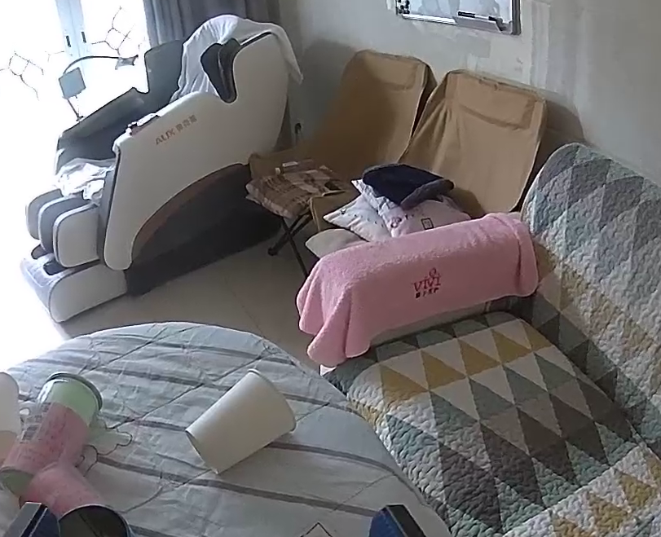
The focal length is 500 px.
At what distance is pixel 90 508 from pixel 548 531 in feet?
2.529

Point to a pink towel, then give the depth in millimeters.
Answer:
(417, 282), 1103 millimeters

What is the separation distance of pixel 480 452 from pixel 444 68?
1354 mm

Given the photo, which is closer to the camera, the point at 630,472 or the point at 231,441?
the point at 231,441

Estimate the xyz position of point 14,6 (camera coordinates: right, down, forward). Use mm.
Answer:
(-1580, -1596, 2135)

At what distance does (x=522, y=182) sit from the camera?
4.489 ft

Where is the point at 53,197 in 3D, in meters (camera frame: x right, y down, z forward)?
(-1.169, -0.359, 1.947)

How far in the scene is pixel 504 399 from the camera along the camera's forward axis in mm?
1006

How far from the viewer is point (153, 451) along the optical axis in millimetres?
455

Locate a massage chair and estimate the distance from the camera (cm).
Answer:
(177,168), 184.1 cm

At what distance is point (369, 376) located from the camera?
1.050 m

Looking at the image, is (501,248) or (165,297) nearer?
(501,248)

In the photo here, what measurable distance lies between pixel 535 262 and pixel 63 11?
2.615 metres

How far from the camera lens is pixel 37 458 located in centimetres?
36.9

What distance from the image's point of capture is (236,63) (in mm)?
1906

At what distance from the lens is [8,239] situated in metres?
2.542

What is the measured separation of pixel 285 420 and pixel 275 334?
4.407ft

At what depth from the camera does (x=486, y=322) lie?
4.036 feet

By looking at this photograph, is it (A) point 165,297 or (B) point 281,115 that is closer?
(A) point 165,297
